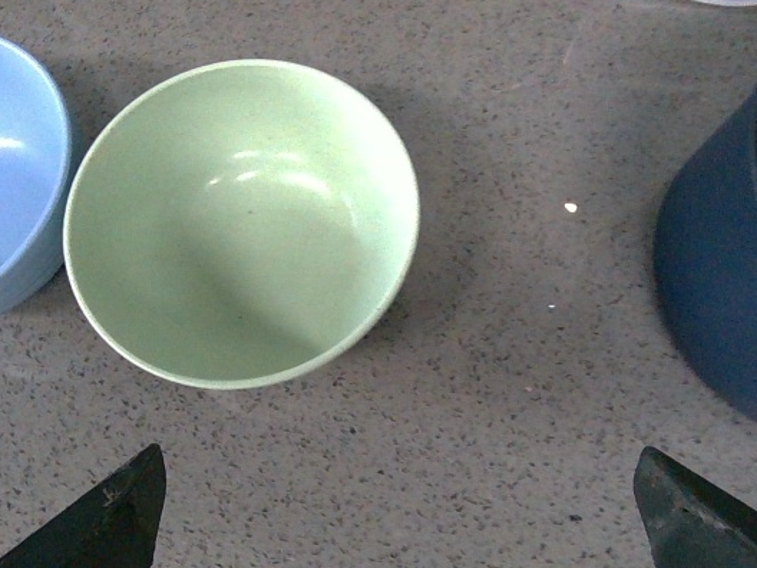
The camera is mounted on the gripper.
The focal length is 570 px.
<question>What horizontal-and-vertical displacement aligns the gripper with the navy pot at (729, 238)?</question>
<answer>12.3 cm right, 0.1 cm up.</answer>
<question>Report the distance the green bowl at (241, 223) lies ahead of the fingertips along the gripper's heading.</question>
<answer>About 18.3 cm.</answer>
<question>Does the green bowl lie on the left-hand or right-hand side of the gripper?</question>
<answer>Left.</answer>
